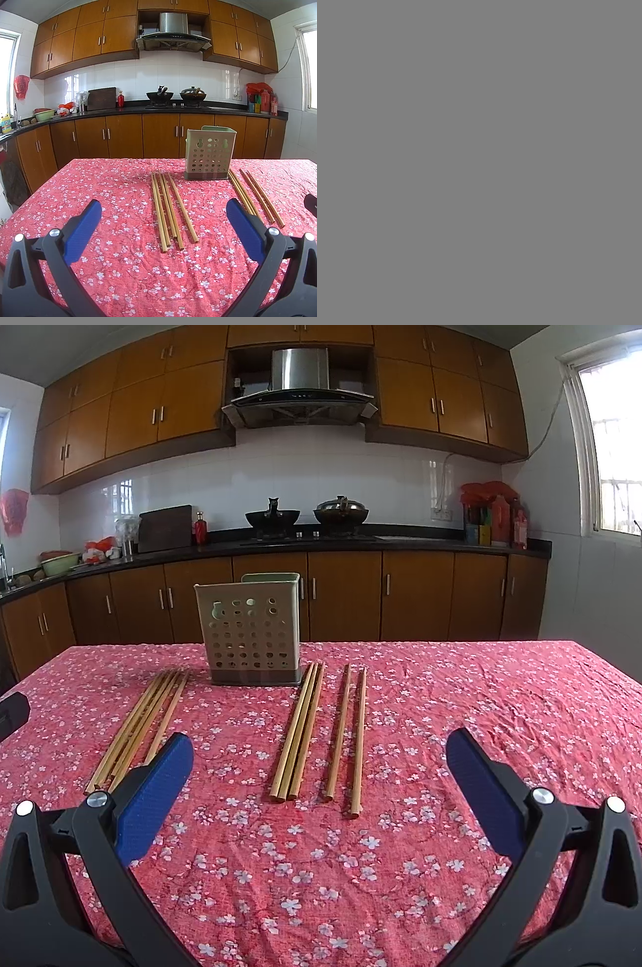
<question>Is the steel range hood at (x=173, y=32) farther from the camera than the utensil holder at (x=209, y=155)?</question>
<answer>yes</answer>
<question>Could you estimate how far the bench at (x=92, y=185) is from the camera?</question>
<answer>roughly 15.1 inches</answer>
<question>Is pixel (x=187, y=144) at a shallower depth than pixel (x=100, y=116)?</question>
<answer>yes</answer>
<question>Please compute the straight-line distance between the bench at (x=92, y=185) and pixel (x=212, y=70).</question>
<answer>roughly 84.2 inches</answer>
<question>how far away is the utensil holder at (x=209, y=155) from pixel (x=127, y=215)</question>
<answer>roughly 10.1 inches</answer>
